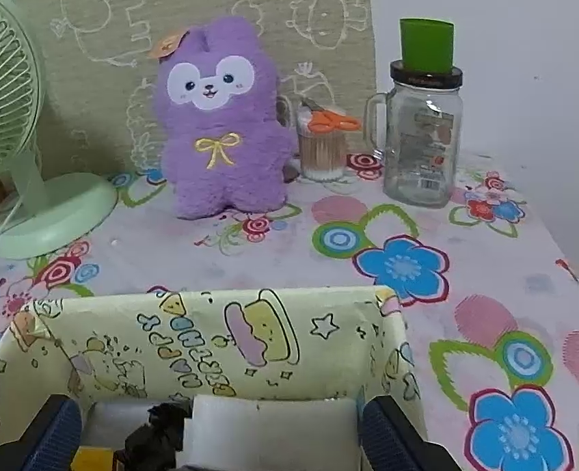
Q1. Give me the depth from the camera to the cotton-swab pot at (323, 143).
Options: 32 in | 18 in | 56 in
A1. 18 in

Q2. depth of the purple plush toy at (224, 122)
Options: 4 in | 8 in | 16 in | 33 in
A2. 16 in

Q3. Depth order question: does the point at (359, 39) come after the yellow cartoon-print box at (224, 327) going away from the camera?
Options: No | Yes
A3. Yes

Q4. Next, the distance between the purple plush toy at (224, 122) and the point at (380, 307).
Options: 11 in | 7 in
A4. 11 in

